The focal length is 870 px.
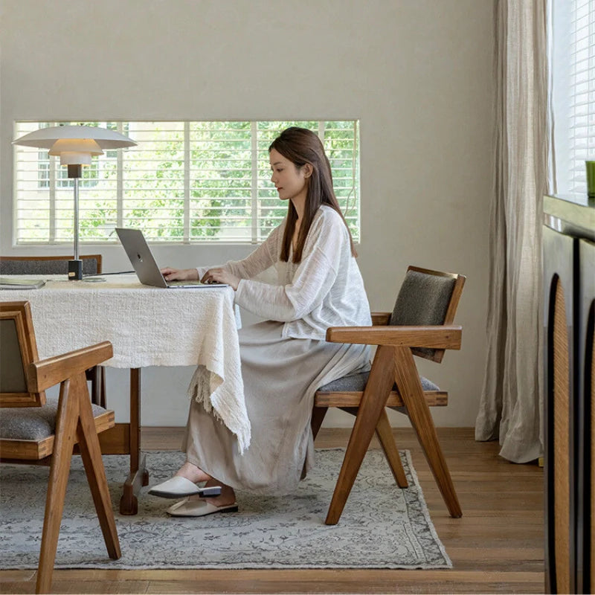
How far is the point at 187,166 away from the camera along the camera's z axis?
4.45 m

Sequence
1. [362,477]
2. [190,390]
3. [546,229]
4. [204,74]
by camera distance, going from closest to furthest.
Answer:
[546,229] < [190,390] < [362,477] < [204,74]

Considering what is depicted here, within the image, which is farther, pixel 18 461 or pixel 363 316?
pixel 363 316

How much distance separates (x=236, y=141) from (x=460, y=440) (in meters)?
1.85

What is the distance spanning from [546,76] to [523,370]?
1.22 metres

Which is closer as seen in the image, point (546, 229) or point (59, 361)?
point (546, 229)

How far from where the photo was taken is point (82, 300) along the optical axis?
264 cm

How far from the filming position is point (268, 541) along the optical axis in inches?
103

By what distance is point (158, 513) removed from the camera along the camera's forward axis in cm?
291

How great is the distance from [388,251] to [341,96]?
81 cm

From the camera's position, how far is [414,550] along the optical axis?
2.54 metres

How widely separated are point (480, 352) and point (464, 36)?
1566 millimetres

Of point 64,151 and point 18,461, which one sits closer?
point 18,461

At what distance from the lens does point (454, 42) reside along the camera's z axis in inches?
168

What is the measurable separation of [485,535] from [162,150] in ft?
8.67

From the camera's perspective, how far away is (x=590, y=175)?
5.39 ft

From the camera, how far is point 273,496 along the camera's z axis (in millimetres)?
2992

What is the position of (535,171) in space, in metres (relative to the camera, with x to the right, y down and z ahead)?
(1.00, -0.53, 3.64)

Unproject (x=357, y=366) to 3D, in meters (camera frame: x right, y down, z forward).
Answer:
(0.20, 0.23, 2.95)

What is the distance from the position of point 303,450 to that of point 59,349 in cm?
84

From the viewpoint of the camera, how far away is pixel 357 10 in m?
4.27

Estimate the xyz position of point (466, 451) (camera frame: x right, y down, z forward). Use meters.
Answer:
(0.76, 0.69, 3.87)

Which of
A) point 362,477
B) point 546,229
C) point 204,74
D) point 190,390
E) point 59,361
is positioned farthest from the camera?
point 204,74
